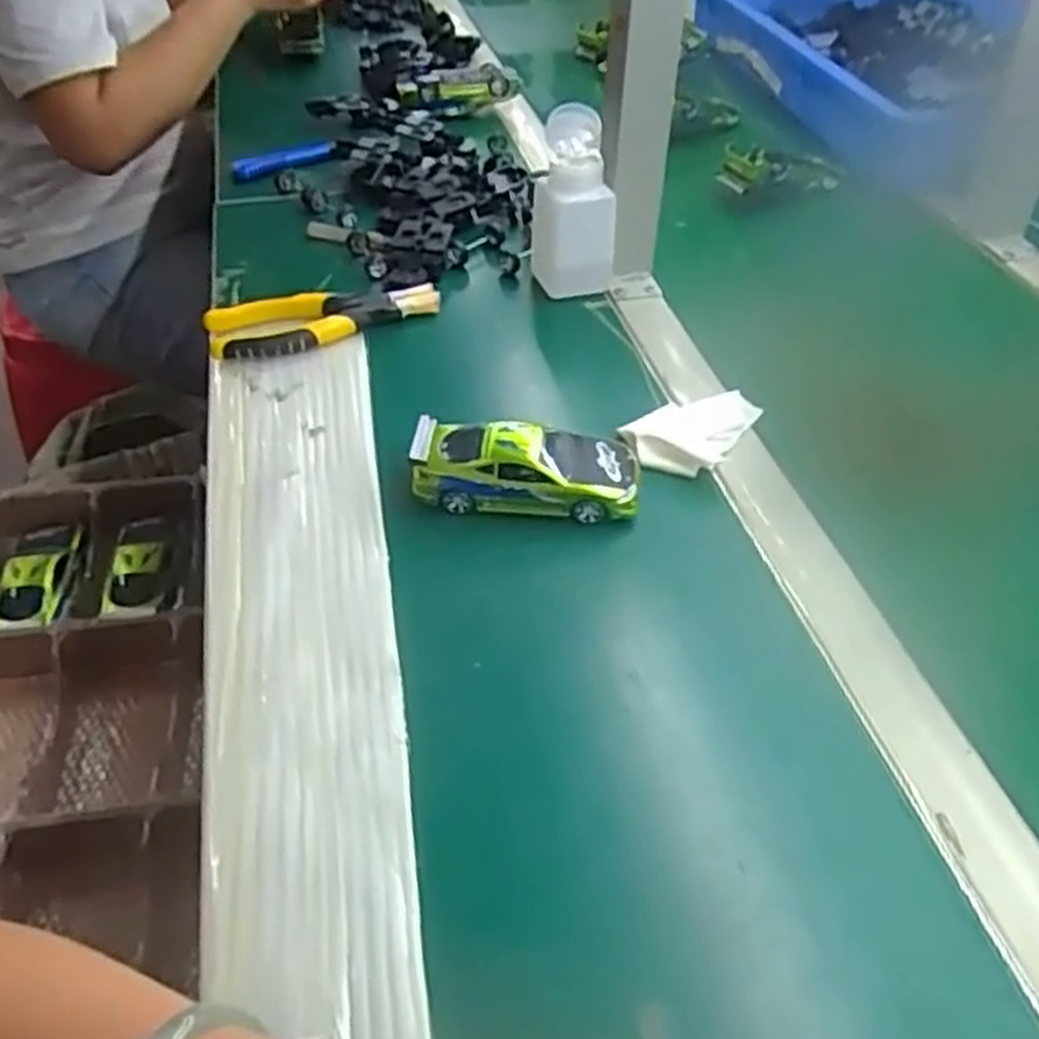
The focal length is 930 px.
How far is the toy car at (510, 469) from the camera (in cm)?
54.2
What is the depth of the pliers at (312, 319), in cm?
67.6
